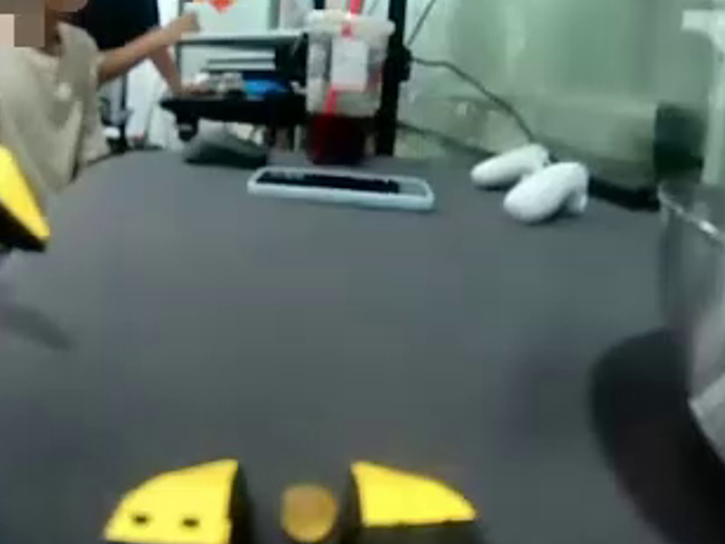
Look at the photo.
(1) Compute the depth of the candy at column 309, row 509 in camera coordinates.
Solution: 4.8 inches
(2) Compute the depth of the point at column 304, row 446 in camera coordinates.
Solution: 6.1 inches
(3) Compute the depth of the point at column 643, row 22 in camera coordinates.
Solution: 23.4 inches
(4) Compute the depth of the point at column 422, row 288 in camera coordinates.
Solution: 11.1 inches
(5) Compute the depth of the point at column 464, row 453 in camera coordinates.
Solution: 6.3 inches
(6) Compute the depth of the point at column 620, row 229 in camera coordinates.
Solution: 17.9 inches
